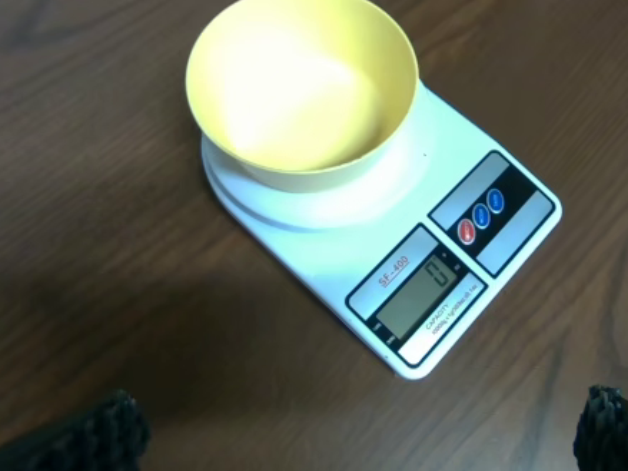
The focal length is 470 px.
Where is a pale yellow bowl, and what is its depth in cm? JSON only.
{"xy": [301, 86], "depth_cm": 28.3}
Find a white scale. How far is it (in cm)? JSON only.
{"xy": [455, 271], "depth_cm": 27.4}
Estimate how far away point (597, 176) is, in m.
0.323
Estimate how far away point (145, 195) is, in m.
0.299
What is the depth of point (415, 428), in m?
0.256
